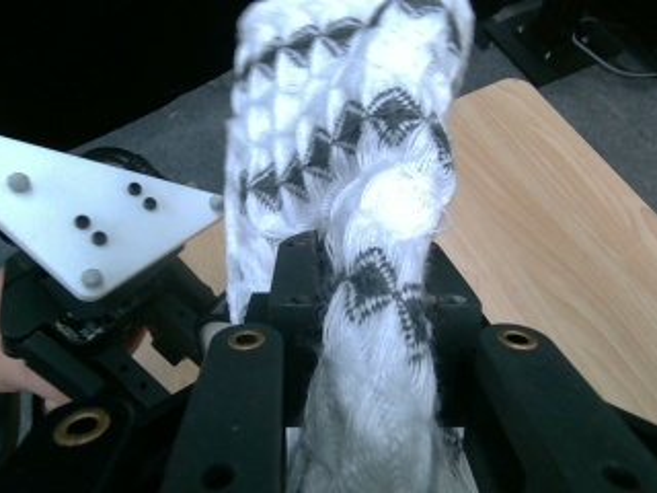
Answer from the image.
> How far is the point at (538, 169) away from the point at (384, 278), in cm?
45
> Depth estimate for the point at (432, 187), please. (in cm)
8
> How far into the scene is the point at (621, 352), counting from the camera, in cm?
38
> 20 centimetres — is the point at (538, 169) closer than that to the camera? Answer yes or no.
no
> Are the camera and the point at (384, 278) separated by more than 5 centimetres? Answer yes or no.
yes
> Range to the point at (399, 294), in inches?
3
